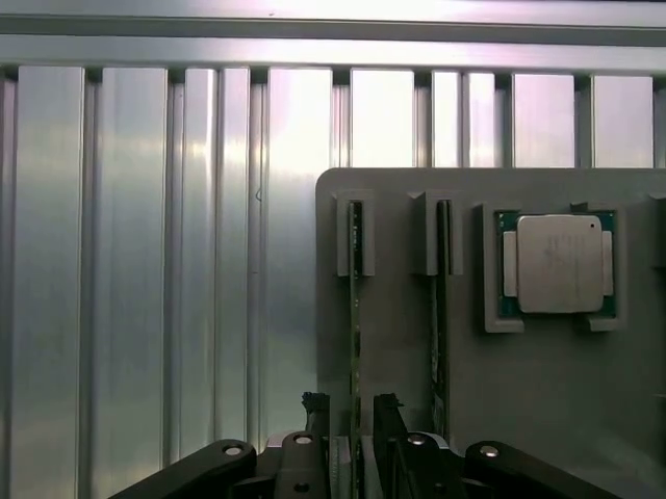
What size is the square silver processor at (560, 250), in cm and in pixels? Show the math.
Actual span ~ 4.3 cm
Opposite edges: (560, 215), (560, 313)
Span in the image = 313 - 215 = 98 px
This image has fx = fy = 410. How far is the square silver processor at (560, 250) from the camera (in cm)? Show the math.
Distance from the camera = focal length * actual span / span in the image = 410 * 4.3 / 98 = 18.0 cm
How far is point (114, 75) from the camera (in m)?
0.196
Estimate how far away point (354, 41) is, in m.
0.200
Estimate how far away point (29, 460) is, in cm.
19.1
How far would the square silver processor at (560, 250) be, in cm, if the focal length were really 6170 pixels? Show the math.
Distance from the camera = focal length * actual span / span in the image = 6170 * 4.3 / 98 = 270.7 cm
